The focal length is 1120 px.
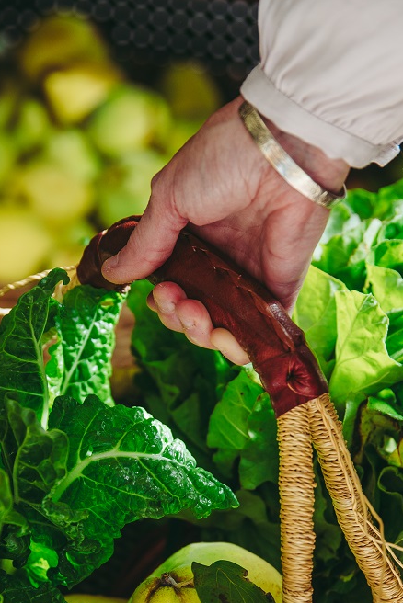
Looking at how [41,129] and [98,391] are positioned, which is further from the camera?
[41,129]

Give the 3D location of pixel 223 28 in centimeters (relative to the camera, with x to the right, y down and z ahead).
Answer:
(4, -49, 208)

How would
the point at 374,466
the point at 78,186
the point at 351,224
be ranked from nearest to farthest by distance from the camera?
the point at 374,466 → the point at 351,224 → the point at 78,186

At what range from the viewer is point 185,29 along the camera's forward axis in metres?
2.11

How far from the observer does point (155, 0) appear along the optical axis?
2124 millimetres

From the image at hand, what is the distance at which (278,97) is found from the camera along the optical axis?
2.20 feet

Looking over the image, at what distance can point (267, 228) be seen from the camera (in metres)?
0.74

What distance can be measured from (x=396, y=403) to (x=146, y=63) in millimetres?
1300

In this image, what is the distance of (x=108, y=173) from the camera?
1.70 m

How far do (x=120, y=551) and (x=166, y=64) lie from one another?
3.86 feet

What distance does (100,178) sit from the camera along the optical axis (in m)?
1.71

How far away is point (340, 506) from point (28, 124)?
1233 millimetres

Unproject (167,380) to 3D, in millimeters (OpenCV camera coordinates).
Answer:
(-29, 68, 958)

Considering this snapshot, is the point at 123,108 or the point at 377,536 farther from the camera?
the point at 123,108

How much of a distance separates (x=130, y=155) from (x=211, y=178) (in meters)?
1.01

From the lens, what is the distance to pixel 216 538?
0.92 meters

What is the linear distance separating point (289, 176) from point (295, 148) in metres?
0.02

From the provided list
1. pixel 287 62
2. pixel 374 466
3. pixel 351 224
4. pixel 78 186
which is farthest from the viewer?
pixel 78 186

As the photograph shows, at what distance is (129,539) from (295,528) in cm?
36

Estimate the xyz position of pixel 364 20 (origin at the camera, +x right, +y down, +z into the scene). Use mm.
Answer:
(86, -148, 621)

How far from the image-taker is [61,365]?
0.82m

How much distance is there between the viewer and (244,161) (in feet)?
2.30
